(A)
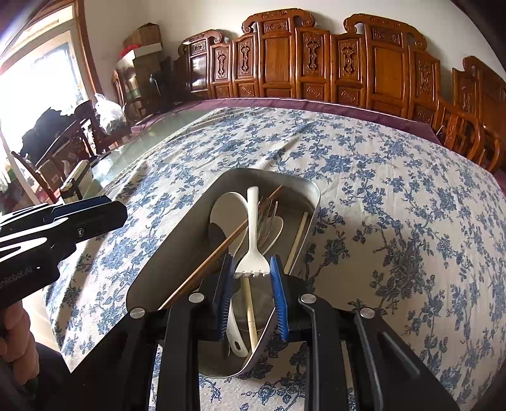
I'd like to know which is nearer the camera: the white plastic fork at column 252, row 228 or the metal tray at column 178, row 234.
the white plastic fork
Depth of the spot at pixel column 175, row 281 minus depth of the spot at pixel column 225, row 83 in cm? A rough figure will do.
-106 cm
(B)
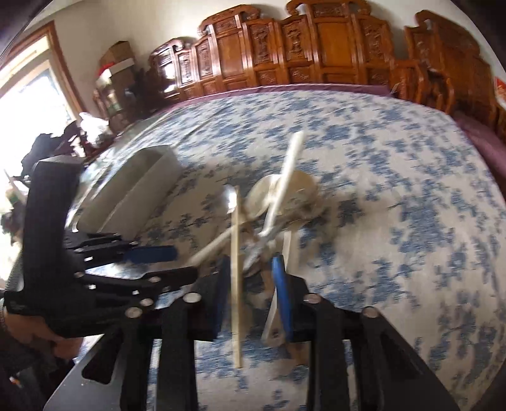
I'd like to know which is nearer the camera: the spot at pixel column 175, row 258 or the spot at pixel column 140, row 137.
the spot at pixel column 175, row 258
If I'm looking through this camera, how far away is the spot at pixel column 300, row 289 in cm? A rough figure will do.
9 cm
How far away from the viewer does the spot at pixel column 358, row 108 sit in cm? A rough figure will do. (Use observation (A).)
85 cm
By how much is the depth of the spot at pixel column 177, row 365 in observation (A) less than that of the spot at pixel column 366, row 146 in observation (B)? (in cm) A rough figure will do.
21 cm
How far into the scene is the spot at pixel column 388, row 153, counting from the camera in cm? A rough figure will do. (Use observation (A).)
33 cm
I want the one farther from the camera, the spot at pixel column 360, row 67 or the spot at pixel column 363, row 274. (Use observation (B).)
the spot at pixel column 360, row 67
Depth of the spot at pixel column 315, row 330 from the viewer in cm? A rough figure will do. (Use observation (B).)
6 cm
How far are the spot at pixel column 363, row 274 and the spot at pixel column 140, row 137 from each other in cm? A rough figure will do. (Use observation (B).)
79 cm
